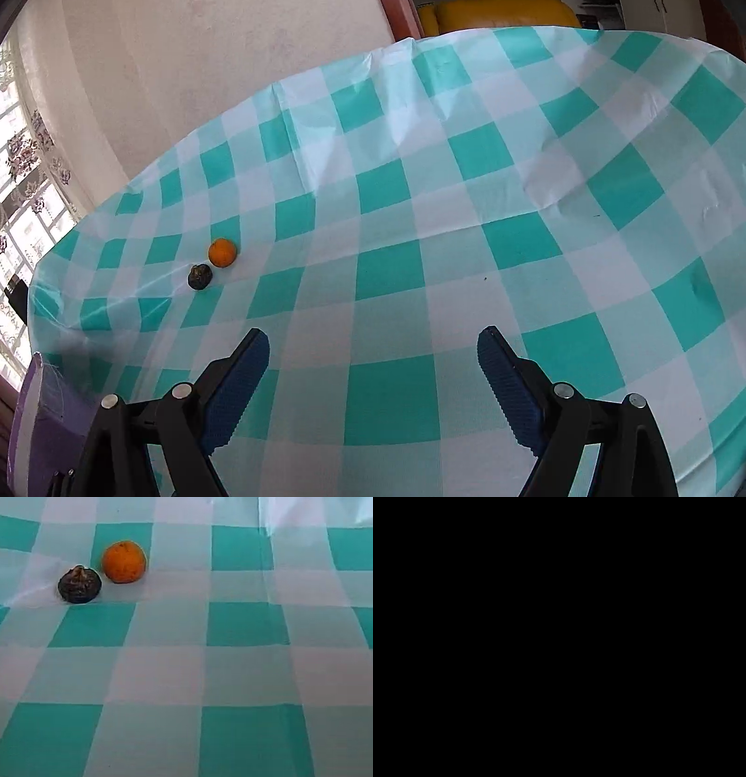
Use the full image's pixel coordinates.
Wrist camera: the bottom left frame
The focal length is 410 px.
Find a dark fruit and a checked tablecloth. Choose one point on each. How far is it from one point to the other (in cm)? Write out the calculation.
Dark fruit: pixel (79, 584), depth ≈ 31.6 cm
Checked tablecloth: pixel (253, 744), depth ≈ 21.1 cm
Gap in the image plane ≈ 17.2 cm
Depth gap = 31.6 - 21.1 = 10.5 cm
Distance = √(gap in the image plane² + depth gap²) = √(17.2² + 10.5²) = 20.2 cm
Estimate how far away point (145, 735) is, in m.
0.22
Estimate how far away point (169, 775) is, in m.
0.20
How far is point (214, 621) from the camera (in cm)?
30.1
